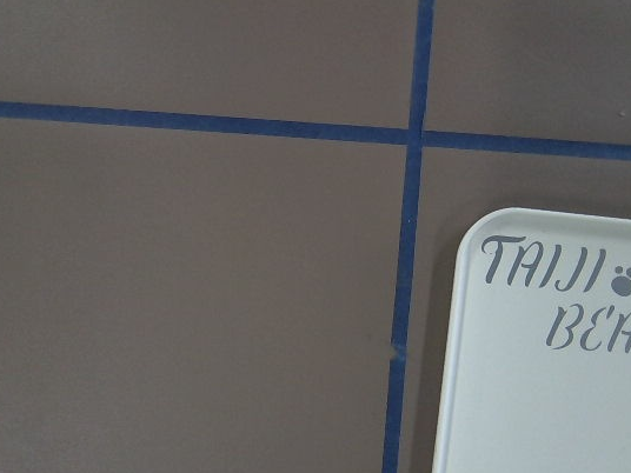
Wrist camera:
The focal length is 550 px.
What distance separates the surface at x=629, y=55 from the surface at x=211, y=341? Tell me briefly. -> The distance of the surface at x=629, y=55 from the surface at x=211, y=341 is about 31.7 cm.
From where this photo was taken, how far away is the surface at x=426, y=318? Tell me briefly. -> The distance between the lens and the surface at x=426, y=318 is 34.7 cm.
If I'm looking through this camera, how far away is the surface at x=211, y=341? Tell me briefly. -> From the viewpoint of this photo, the surface at x=211, y=341 is 34.6 cm away.
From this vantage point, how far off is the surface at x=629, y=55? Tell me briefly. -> The surface at x=629, y=55 appears at a camera distance of 34.7 cm.
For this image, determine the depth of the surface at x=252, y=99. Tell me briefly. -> The estimated depth of the surface at x=252, y=99 from the camera is 34.4 cm.
